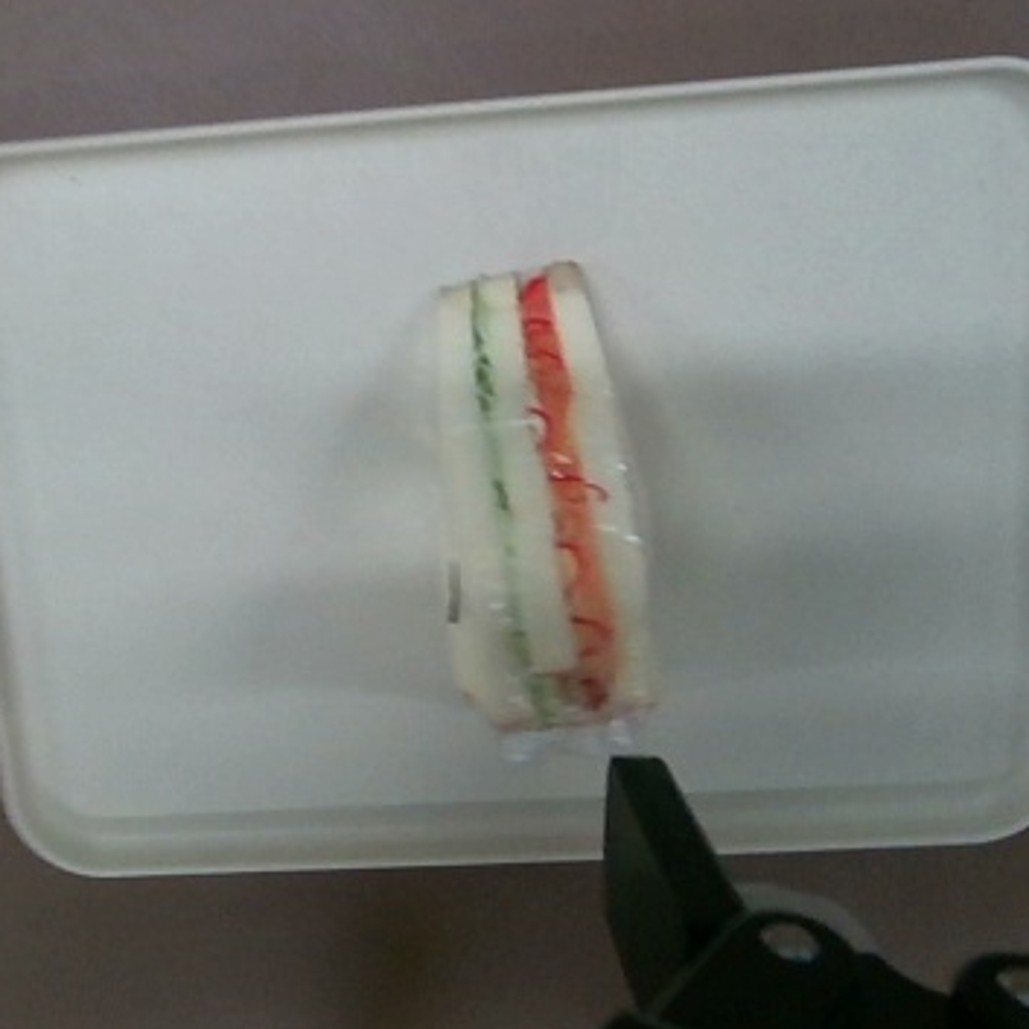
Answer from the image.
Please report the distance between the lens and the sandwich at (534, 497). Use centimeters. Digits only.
32.2
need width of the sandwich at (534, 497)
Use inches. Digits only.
2.2
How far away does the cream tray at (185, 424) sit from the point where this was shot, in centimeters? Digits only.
39.1
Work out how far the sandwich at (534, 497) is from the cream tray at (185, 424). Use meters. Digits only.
0.132
